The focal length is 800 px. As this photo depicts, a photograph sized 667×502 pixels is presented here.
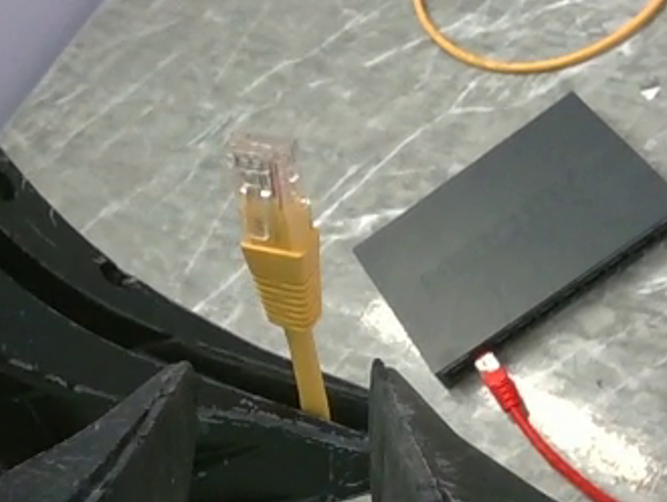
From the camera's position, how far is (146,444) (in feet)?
0.35

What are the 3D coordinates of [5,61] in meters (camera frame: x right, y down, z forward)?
(-0.315, -0.181, 0.759)

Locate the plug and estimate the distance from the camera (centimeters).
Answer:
[273, 201], 14.7 centimeters

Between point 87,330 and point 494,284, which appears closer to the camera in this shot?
point 87,330

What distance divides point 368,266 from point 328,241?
0.06 metres

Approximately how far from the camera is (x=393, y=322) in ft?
1.57

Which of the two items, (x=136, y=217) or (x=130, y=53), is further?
(x=130, y=53)

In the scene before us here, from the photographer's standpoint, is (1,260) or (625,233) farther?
(625,233)

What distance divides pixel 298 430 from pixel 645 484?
271 millimetres

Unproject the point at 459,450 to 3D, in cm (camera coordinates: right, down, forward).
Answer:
(1.6, 2.5, 10.1)

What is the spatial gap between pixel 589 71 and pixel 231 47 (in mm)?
287

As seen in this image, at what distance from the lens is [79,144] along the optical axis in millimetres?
676

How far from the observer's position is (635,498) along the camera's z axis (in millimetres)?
383

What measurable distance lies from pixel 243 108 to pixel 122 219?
0.13 meters

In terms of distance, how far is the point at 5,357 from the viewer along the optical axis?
0.480 ft

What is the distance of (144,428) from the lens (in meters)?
0.11

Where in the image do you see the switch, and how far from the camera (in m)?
(524, 235), 0.442 m

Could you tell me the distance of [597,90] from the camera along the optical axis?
0.49 meters

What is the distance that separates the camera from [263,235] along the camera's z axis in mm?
152
